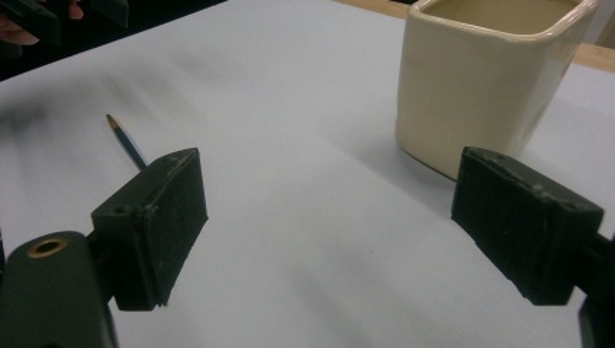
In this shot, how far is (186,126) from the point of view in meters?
0.317

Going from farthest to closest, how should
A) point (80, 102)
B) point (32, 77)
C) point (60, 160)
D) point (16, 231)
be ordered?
1. point (32, 77)
2. point (80, 102)
3. point (60, 160)
4. point (16, 231)

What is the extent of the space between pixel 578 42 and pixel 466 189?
16.1 centimetres

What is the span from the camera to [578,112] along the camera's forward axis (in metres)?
0.266

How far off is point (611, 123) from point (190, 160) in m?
0.323

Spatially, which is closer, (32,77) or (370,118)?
(370,118)

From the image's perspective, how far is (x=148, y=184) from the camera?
2.99 inches

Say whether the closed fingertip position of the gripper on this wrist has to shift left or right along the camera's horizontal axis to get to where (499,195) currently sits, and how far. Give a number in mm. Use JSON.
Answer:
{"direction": "right", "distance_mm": 41}

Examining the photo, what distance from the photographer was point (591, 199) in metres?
0.204

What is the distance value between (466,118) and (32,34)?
31.8 centimetres

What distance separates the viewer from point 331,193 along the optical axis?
0.234m

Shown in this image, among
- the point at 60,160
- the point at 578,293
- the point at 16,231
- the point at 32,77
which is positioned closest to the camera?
the point at 578,293

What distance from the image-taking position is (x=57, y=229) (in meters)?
0.240

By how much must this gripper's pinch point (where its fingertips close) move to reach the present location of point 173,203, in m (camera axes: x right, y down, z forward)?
(-0.043, 0.001, -0.033)

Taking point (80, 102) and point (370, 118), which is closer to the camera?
point (370, 118)

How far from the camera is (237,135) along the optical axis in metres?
0.297

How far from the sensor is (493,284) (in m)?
0.172

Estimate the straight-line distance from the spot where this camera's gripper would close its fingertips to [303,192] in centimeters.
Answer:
12.7

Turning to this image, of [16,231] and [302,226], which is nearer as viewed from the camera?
[302,226]

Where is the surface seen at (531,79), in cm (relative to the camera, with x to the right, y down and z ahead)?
(11.6, -4.9, 16.2)

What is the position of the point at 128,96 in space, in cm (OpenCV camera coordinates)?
(-21.3, -9.2, 37.4)

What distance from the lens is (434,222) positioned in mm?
205

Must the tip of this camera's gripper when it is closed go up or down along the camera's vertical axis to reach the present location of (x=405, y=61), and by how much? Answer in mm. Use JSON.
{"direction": "up", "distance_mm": 79}

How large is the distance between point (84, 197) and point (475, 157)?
29.0 centimetres

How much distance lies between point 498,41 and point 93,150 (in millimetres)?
342

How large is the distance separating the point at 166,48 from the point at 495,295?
1.615 feet

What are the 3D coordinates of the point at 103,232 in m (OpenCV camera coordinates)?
(-0.043, 0.012, 0.066)
